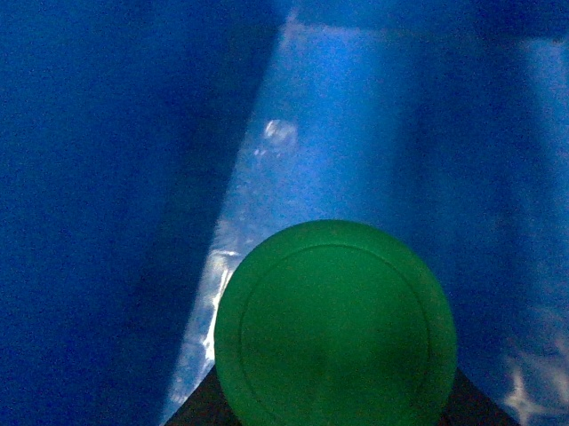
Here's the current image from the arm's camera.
distance from camera to point (376, 402) (millimeters)? Answer: It's roughly 63 mm from the lens.
Which would the camera see as farther away: the green button at (337, 323) or point (365, 100)? Answer: Probably point (365, 100).
What is the Euclidean distance between the green button at (337, 323) and point (263, 280) (millimeters)? Answer: Around 16 mm, point to point.
Let me know the depth of point (426, 270). (Unit: millimeters) Answer: 67 mm or so.
Where along the depth axis is point (220, 361), counting from the camera (millimeters)? Answer: Somewhere near 65 mm.
how far apart point (252, 300) and point (365, 100)
(Unit: millimeters) Answer: That's roughly 255 mm.
Depth to point (263, 280), please. (Unit: millimeters) Answer: 68 mm from the camera.
